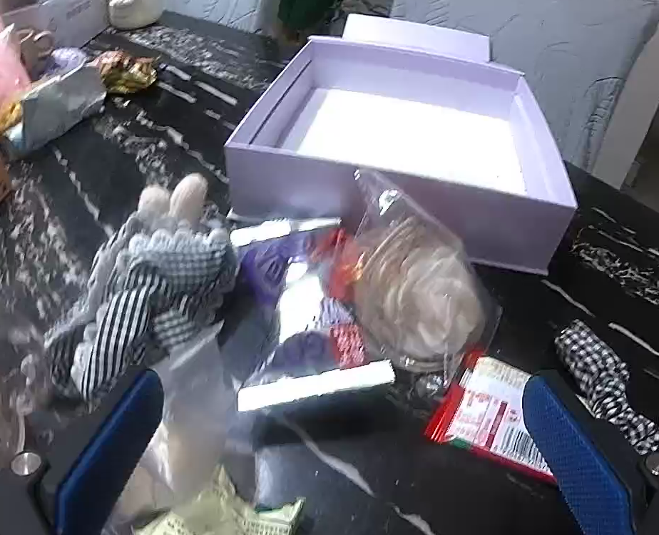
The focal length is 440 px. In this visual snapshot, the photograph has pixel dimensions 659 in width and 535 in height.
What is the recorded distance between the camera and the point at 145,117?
0.399 meters

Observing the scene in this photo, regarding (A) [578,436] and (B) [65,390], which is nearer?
(A) [578,436]

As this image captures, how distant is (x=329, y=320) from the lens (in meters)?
0.195

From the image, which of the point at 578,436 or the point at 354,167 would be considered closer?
the point at 578,436

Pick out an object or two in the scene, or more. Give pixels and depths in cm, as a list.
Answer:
- open lavender box (405, 139): 37.5 cm
- black-and-white checked scrunchie (605, 381): 18.9 cm

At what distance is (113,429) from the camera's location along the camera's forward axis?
0.268 ft

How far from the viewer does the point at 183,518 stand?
0.522 feet

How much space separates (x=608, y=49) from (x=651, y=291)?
42.8 cm

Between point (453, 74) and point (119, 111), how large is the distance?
1.153 ft

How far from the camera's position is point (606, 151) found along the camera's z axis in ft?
4.693

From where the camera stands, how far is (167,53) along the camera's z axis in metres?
0.521

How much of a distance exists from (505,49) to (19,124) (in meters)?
0.659

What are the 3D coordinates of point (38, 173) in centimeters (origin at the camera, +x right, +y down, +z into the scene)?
(-26.7, -8.2, 33.0)

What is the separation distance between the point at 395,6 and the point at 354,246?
620 mm

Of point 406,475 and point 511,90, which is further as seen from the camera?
point 511,90

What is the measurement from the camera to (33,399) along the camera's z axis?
0.549 feet

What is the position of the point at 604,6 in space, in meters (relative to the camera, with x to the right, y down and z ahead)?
(0.408, -0.381, 0.467)

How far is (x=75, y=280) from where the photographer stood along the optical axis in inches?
10.02
